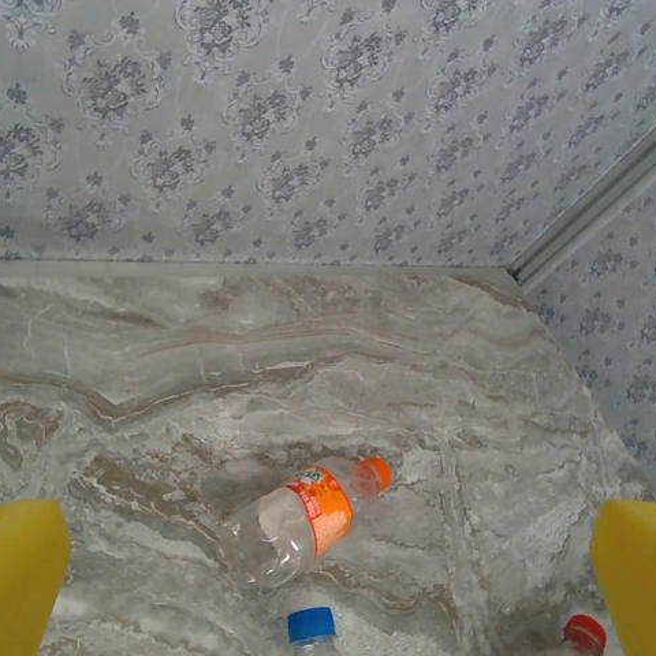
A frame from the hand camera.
How far ahead along the tool axis is the orange-label bottle near (x=294, y=513) from the TCP?
=> Roughly 8.0 inches.
In the left-right direction, how far is the orange-label bottle near (x=294, y=513) from the fingers?
=> 0.8 inches left.
